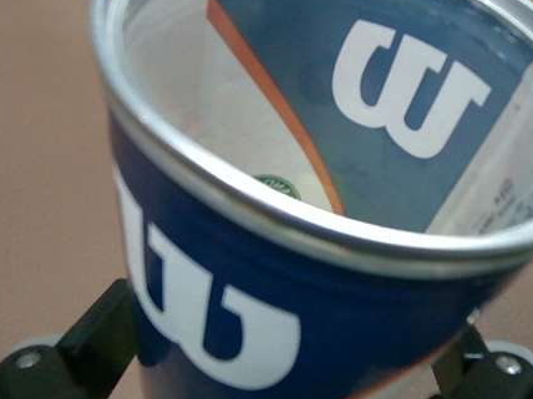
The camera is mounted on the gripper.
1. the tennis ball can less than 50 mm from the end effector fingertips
no
